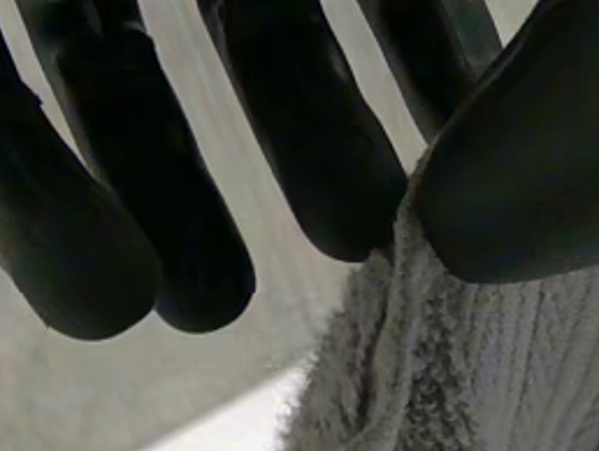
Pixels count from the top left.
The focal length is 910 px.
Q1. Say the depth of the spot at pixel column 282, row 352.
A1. 0.720 metres

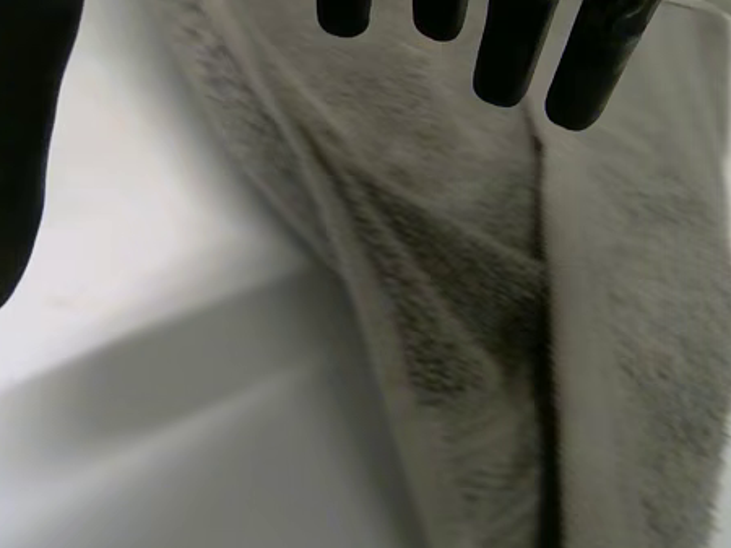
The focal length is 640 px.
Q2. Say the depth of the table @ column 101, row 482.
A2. 0.211 metres

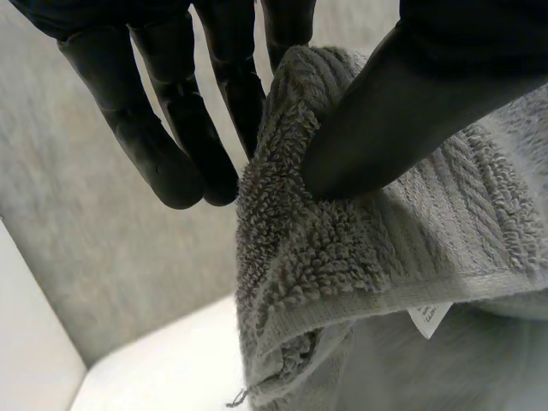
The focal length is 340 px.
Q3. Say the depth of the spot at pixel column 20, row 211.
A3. 0.578 metres

